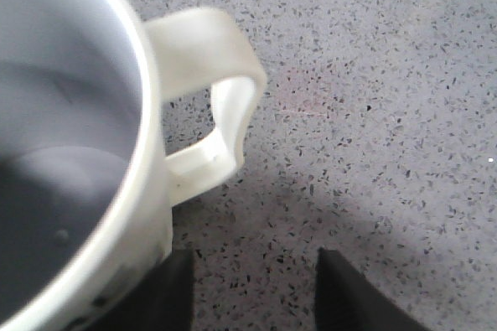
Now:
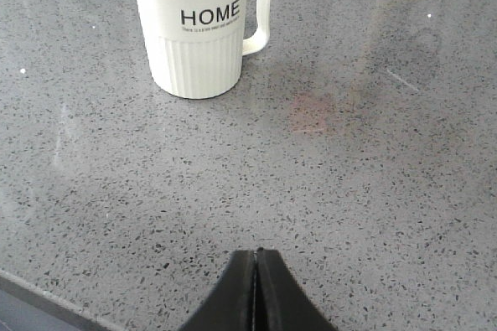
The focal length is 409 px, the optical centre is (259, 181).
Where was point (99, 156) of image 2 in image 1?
out of view
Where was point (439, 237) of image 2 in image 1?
out of view
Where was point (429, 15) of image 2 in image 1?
out of view
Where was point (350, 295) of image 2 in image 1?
out of view
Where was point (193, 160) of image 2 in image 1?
out of view
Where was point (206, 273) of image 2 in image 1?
out of view
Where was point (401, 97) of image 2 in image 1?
out of view
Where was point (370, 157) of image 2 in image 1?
out of view
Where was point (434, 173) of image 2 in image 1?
out of view
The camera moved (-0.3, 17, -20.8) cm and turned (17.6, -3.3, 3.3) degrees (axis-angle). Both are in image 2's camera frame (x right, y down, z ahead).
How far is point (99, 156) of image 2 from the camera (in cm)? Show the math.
Same point in image 1: out of view, so can't triangulate
Depth by eye ≈ 26.1 cm
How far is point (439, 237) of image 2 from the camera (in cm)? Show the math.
Same point in image 1: out of view, so can't triangulate
Depth by eye ≈ 23.8 cm
